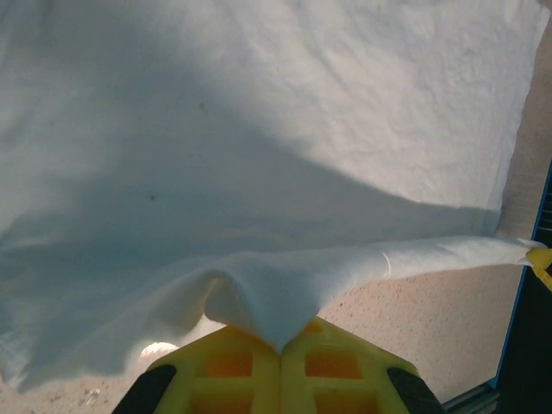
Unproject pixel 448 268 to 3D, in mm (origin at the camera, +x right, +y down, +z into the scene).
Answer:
(215, 78, 417)

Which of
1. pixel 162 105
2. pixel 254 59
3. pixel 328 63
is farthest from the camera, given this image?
pixel 328 63

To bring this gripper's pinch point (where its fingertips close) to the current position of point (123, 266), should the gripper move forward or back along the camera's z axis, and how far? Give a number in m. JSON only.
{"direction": "forward", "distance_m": 0.114}

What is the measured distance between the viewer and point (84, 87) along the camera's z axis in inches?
7.07

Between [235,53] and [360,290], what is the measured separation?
0.26 meters

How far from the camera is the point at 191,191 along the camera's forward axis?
0.23 metres

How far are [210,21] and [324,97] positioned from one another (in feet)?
0.36

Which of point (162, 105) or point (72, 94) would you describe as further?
point (162, 105)

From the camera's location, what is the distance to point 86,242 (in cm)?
19.3

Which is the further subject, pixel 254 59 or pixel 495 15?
pixel 495 15

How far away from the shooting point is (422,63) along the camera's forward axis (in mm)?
354

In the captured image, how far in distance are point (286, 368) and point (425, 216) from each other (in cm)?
38.9

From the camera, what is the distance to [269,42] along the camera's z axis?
0.24 meters

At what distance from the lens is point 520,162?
56.5 centimetres

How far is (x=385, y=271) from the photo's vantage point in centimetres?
35.6

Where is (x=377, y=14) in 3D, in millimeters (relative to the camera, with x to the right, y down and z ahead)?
(92, -174, 301)

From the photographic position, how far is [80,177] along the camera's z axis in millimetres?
186

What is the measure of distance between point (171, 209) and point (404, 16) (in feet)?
0.95

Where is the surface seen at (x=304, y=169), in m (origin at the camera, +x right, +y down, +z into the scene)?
(0.023, -0.031, 0.282)

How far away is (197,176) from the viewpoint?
226 millimetres

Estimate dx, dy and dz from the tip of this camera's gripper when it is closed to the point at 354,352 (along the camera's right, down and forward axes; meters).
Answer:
(0.015, -0.004, -0.024)

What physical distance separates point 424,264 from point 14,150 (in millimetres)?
388

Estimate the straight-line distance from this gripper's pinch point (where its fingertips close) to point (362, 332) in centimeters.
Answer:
31.5

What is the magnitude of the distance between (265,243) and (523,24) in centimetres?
51.2

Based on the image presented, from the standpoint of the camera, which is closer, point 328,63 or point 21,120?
point 21,120

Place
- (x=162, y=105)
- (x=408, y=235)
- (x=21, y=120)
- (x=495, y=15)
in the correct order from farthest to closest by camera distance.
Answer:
(x=495, y=15), (x=408, y=235), (x=162, y=105), (x=21, y=120)

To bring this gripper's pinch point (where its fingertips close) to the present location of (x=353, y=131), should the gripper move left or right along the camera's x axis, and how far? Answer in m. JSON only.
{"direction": "right", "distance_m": 0.070}
